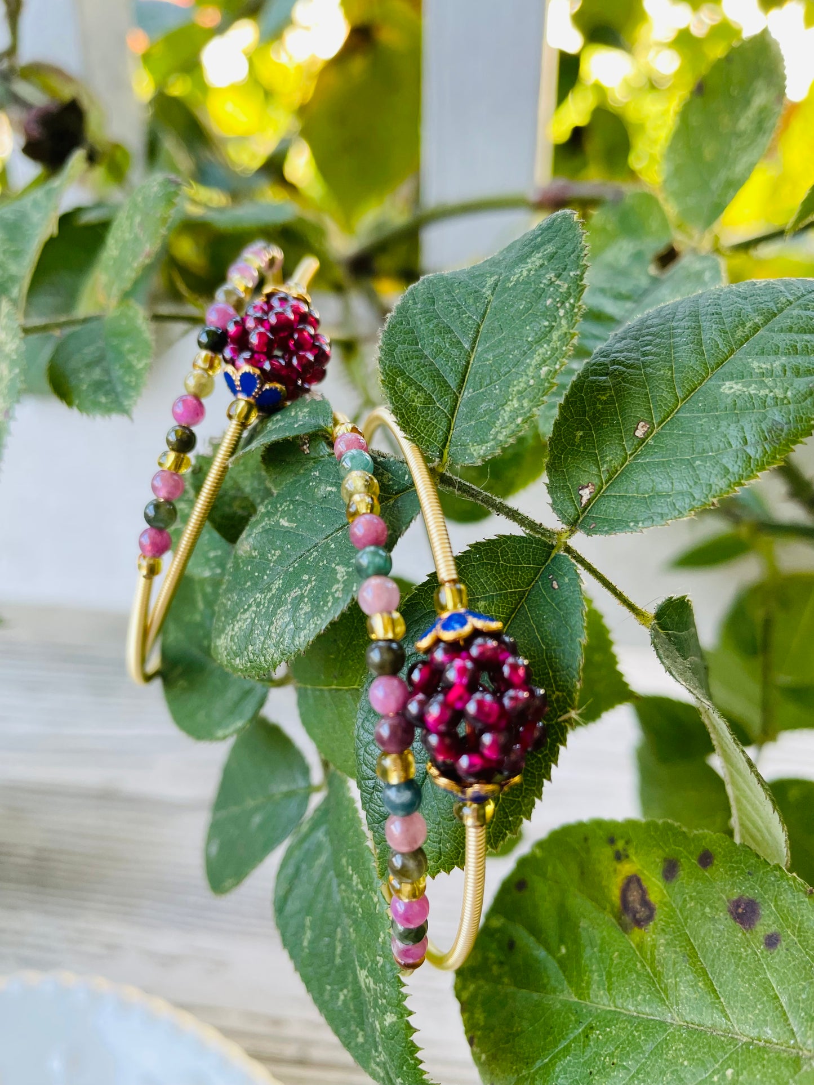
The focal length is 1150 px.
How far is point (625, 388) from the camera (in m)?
0.132
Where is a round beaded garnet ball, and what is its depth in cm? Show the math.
Location: (476, 709)
Edge pixels: (459, 640), (496, 782)
Size in pixels = √((496 − 459)² + (782 − 640)²) = 147 px
True size ≈ 1.6 cm
Depth = focal length × true size / size in pixels = 1150 × 1.6 / 147 = 12.5 cm
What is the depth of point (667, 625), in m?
0.131
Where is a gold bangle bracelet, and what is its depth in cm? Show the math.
Location: (470, 811)
Edge pixels: (387, 411), (466, 958)
Size in pixels = √((466 − 387)² + (958 − 411)²) = 553 px
True size ≈ 6.3 cm
Depth = focal length × true size / size in pixels = 1150 × 6.3 / 553 = 13.1 cm
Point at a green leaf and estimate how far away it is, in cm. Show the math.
Location: (542, 642)
Edge pixels: (382, 876), (548, 545)
Size in pixels = √((548 − 382)² + (876 − 545)²) = 370 px
True size ≈ 4.2 cm
Depth = focal length × true size / size in pixels = 1150 × 4.2 / 370 = 13.1 cm
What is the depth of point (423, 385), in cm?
13.6
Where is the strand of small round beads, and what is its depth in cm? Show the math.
Location: (385, 699)
Edge pixels: (351, 425), (420, 964)
Size in pixels = √((420 − 351)² + (964 − 425)²) = 543 px
True size ≈ 6.1 cm
Depth = focal length × true size / size in pixels = 1150 × 6.1 / 543 = 12.9 cm
